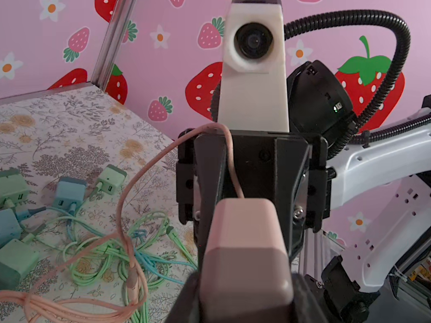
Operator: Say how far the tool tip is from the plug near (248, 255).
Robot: 0.015 metres
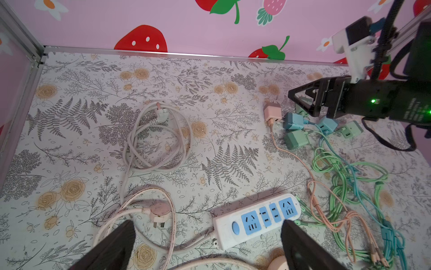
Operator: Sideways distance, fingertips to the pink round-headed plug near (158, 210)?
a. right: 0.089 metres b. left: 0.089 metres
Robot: b
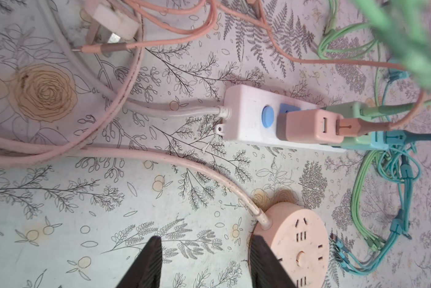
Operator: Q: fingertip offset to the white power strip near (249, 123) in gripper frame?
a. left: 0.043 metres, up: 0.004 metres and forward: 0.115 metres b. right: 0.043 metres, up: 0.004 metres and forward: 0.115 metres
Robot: b
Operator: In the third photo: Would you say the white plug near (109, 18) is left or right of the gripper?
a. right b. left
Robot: b
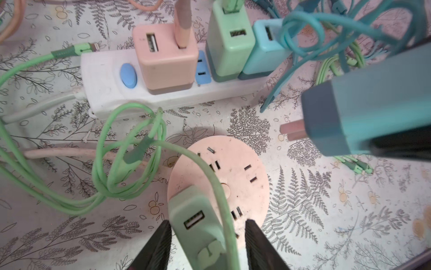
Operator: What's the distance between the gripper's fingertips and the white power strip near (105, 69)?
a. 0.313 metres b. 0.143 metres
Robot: b
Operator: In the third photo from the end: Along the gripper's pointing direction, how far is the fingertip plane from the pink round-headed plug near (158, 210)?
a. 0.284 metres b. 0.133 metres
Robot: b
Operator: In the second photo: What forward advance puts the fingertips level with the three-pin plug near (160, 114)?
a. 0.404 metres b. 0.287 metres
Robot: b
